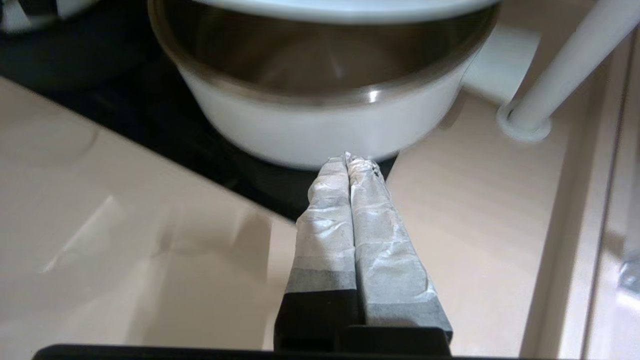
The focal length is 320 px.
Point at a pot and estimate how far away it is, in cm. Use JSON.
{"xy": [316, 80], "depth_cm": 38.8}
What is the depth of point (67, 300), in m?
0.287
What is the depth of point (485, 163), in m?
0.336
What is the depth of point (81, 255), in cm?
30.6
